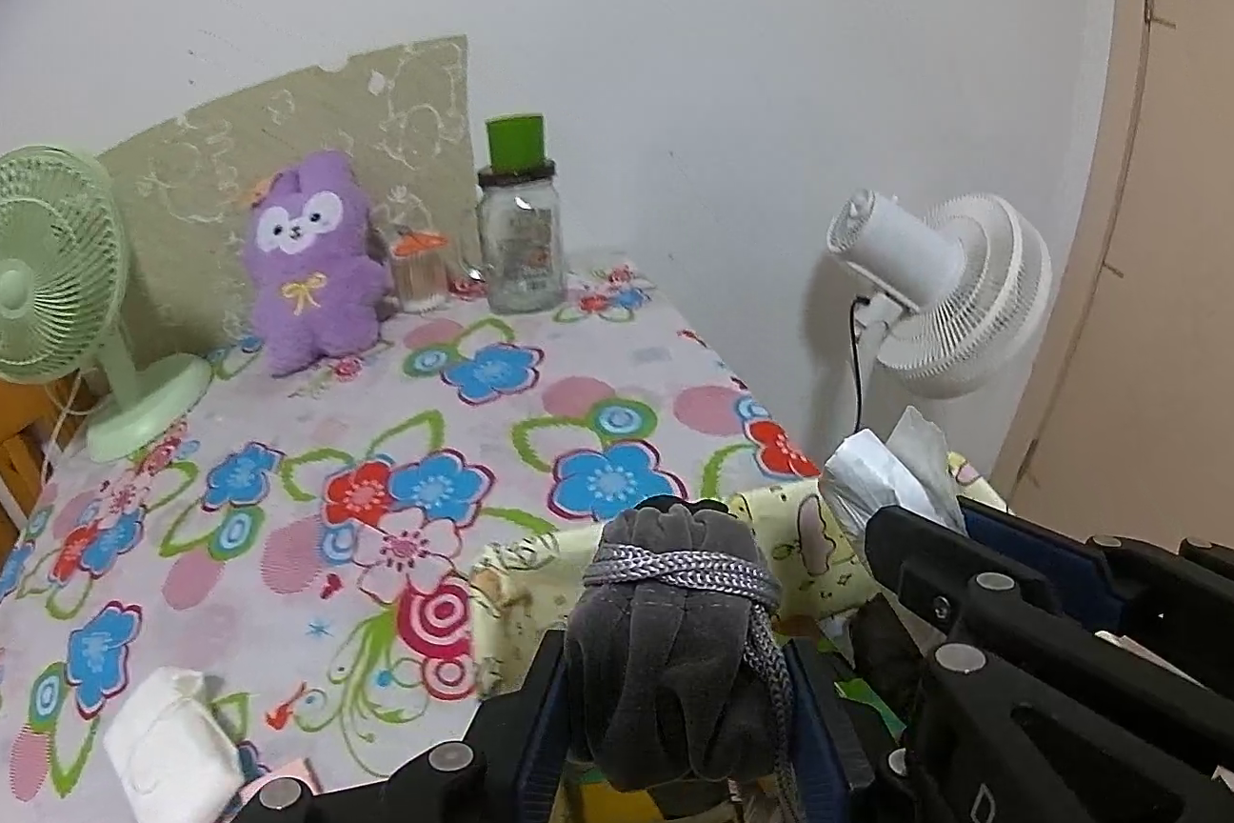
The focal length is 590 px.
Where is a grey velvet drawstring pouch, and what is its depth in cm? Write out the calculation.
Position in the image: (672, 651)
Edge pixels: (568, 670), (780, 652)
Size in the image = sqrt((780 - 568)^2 + (670 - 652)^2) = 213 px
True size ≈ 4.0 cm
Distance = focal length * true size / size in the image = 590 * 4.0 / 213 = 11.1 cm
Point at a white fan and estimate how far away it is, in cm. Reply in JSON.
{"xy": [953, 298], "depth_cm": 61.5}
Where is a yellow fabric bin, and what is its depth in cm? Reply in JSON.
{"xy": [525, 570], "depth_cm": 18.2}
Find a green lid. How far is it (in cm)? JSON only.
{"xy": [516, 144], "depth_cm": 42.6}
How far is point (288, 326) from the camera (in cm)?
43.2
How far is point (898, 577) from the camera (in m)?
0.122
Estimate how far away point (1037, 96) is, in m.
0.659
